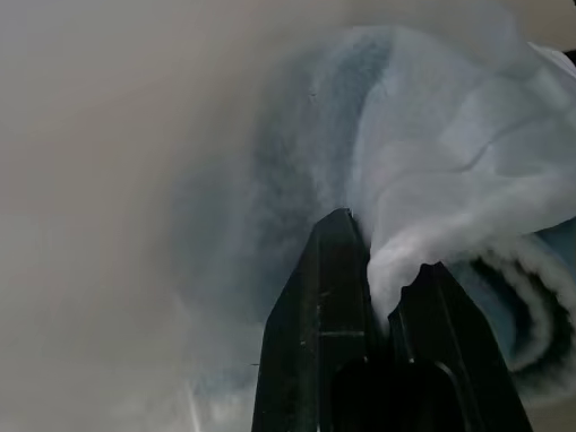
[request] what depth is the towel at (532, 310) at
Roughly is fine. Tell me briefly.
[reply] I'd estimate 8 cm.
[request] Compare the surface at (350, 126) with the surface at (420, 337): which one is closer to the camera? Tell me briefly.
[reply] The nearer one is the surface at (420, 337).
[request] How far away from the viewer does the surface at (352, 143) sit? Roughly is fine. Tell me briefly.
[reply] The surface at (352, 143) sits about 10 cm away.
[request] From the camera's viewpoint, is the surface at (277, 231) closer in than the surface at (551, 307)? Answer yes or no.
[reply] No.
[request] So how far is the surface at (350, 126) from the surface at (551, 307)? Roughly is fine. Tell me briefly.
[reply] 5 cm or so.
